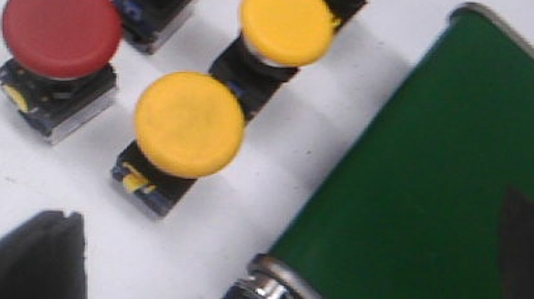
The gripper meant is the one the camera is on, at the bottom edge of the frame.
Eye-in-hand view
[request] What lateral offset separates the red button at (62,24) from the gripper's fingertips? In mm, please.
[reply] left 75 millimetres
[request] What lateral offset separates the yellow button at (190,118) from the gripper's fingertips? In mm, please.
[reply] left 33 millimetres
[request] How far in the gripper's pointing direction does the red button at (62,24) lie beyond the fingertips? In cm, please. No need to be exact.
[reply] 12 centimetres
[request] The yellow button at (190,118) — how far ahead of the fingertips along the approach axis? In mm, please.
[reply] 110 millimetres
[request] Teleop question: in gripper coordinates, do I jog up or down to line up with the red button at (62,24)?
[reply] up
